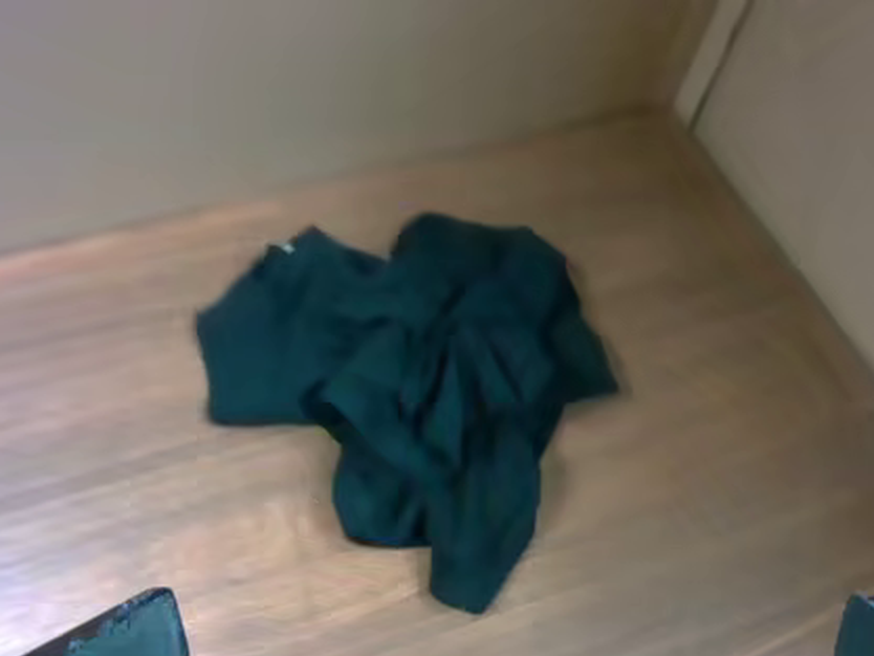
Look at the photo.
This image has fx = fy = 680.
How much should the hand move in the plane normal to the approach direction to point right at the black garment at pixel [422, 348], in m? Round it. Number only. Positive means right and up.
(-0.07, -0.11)
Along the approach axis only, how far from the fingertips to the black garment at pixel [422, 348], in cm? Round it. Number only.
37
